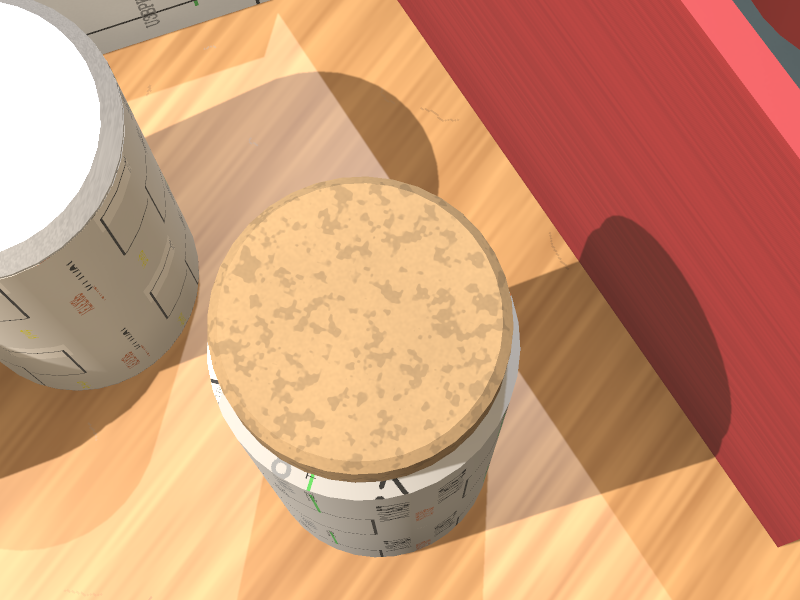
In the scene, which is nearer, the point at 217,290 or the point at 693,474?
the point at 217,290

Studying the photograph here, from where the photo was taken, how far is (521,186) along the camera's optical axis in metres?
0.437

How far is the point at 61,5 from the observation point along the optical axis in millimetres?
413

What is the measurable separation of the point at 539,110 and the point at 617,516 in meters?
0.115

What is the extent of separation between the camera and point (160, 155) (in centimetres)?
44.1

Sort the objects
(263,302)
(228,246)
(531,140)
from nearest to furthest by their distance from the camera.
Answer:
(263,302) < (531,140) < (228,246)

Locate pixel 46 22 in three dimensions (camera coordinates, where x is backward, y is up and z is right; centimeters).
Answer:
(-31.9, 5.9, -7.5)

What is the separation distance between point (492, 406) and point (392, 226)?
0.040m

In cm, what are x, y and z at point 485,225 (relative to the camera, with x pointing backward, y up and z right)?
(-43.4, 2.2, 2.5)

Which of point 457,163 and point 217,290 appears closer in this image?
point 217,290

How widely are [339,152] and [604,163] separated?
0.106 m

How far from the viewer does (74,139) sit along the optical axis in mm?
312

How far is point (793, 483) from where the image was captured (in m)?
0.365

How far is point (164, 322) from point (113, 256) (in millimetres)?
66

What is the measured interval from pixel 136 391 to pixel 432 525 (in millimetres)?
108

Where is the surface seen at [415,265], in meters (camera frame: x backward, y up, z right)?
(-0.274, 0.006, 0.003)

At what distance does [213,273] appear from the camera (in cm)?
43.2

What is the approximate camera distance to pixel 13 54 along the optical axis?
1.041 feet

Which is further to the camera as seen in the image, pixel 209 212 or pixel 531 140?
pixel 209 212

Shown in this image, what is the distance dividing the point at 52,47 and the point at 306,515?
0.118 metres

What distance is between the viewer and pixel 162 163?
0.440 m

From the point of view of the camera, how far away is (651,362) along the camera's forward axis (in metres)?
0.421

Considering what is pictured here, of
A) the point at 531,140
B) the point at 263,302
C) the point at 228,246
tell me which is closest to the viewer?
the point at 263,302
